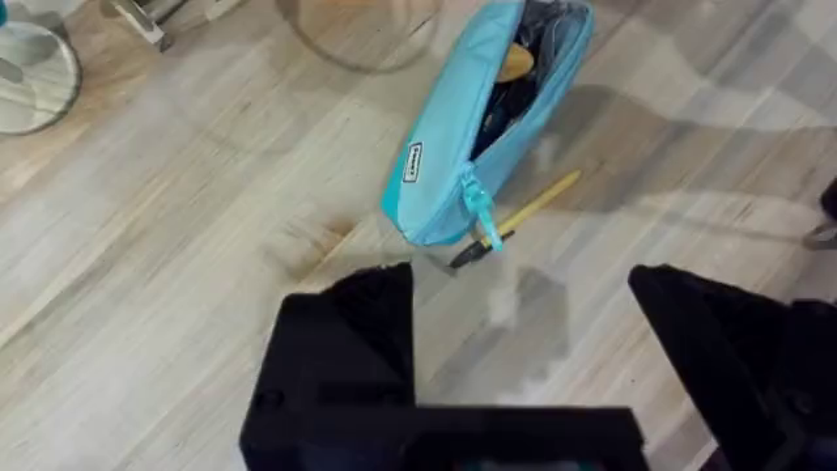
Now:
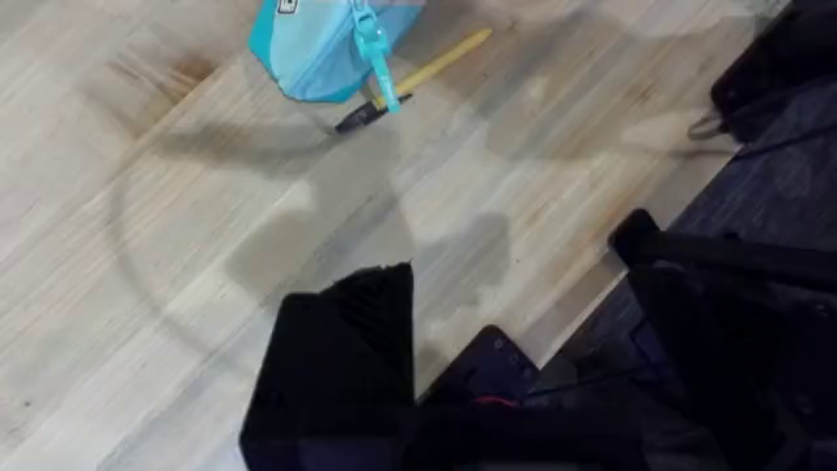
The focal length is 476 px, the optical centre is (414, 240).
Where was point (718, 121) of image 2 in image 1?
[834, 229]
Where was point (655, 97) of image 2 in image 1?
[758, 212]
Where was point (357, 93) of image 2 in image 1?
[467, 235]
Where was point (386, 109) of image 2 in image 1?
[491, 247]
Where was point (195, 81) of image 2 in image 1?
[341, 237]
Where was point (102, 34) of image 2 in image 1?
[278, 209]
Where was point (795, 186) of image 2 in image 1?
out of view
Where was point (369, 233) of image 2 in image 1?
[483, 355]
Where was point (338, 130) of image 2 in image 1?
[452, 266]
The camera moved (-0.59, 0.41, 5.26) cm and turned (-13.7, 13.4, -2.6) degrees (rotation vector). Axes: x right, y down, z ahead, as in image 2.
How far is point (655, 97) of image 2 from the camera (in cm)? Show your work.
Match in image 1: (758, 212)
Lens distortion: small
Corrected for the turn = (758, 212) rotated by (13.7, -13.4, 2.6) degrees = (623, 117)
Disparity in x = 623 - 655 = -32 px
Pixels from centre = 623 - 414 = 209 px
Depth = (focal length · move right - pixels from centre · move ahead) / disparity = (476 · (-0.59) - 209 · 5.26) / (-32) = (-280.84 - 1099.34) / (-32) = -1380.18 / (-32) = 43.1 cm
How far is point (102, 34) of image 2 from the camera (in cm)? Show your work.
Match in image 1: (278, 209)
Lens distortion: small
Corrected for the turn = (278, 209) rotated by (13.7, -13.4, 2.6) degrees = (140, 70)
Disparity in x = 140 - 102 = 38 px
Pixels from centre = 140 - 414 = -274 px
Depth = (focal length · move right - pixels from centre · move ahead) / disparity = (476 · (-0.59) - (-274) · 5.26) / 38 = (-280.84 - (-1441.24)) / 38 = 1160.4 / 38 = 30.5 cm
